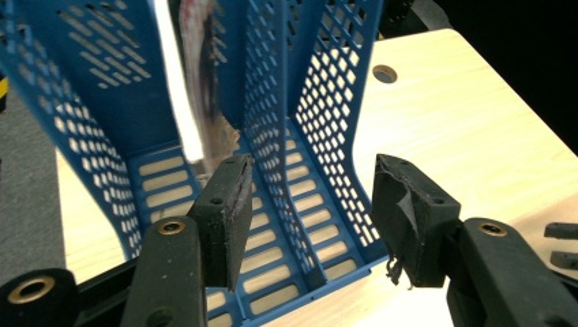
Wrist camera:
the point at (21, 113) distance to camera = 1.123 m
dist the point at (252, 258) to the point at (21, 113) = 1.273 m
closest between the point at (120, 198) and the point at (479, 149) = the point at (120, 198)
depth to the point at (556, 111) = 1.152 m
